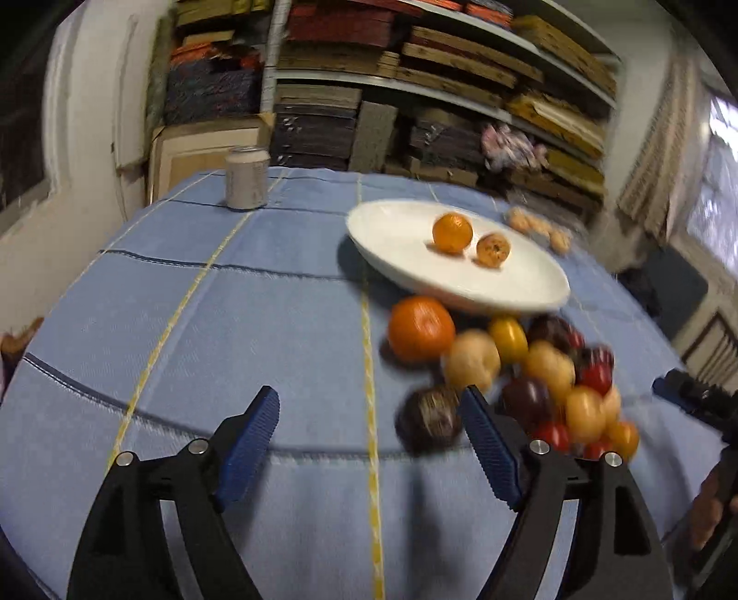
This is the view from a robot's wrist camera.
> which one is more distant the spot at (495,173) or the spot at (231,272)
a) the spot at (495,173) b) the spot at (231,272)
a
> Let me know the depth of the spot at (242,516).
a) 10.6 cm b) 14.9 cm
a
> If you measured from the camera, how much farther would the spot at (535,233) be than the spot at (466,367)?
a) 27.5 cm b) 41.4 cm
a
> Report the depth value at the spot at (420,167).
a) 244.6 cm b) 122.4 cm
b
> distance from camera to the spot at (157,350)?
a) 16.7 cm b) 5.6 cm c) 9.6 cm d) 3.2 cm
a
